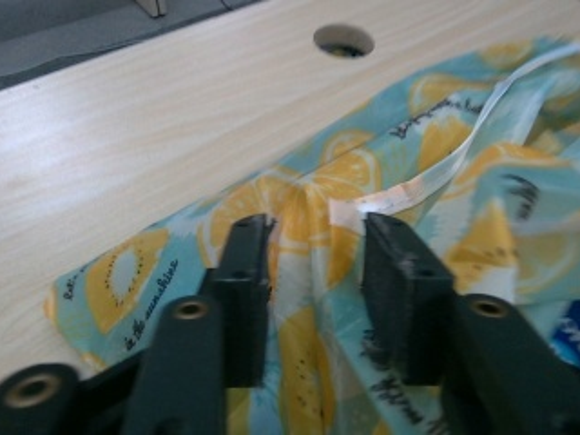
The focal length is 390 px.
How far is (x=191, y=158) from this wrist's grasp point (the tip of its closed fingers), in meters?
0.145

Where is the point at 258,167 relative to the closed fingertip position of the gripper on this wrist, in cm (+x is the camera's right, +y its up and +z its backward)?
(-2.8, 3.7, -12.1)

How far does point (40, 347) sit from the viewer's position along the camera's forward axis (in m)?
0.167

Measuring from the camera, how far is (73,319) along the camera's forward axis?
0.168m

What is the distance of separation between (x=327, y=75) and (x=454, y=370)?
25.8cm

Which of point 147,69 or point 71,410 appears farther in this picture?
point 147,69

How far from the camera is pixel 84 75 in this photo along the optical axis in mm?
270

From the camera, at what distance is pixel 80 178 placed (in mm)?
219

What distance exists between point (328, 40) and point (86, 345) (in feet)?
0.957

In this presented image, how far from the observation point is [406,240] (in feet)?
0.295

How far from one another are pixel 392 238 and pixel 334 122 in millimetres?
169

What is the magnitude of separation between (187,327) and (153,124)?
0.691 ft

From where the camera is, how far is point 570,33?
0.352 meters

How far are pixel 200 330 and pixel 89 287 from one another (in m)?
0.124

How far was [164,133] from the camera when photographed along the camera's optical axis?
0.244 m

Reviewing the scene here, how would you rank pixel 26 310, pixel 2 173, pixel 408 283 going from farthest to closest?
pixel 2 173
pixel 26 310
pixel 408 283

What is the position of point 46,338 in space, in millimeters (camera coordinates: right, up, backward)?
(-106, -53, -169)

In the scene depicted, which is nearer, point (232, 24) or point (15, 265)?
point (15, 265)

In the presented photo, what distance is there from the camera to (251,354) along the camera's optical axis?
0.258ft

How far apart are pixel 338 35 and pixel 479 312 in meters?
0.319

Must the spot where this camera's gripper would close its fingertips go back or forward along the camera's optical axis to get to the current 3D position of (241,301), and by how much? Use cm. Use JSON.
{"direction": "back", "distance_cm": 3.7}

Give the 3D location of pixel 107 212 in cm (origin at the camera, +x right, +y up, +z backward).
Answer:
(-9.7, 0.2, -20.8)

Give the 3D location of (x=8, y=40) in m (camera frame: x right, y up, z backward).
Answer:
(-0.927, 0.581, -1.275)

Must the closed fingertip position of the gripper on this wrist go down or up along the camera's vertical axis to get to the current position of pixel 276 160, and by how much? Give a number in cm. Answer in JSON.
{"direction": "up", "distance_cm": 4.2}

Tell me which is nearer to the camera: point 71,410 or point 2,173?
point 71,410

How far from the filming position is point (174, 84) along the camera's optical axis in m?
0.271

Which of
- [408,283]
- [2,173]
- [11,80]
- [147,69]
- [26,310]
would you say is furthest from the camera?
[11,80]
